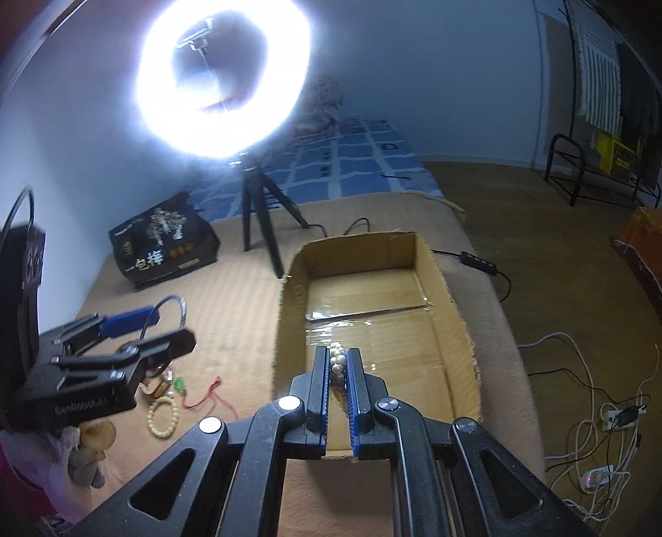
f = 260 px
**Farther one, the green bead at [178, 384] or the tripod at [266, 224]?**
The tripod is deeper.

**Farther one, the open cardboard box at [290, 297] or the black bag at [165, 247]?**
The black bag is deeper.

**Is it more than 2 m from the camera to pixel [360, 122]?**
no

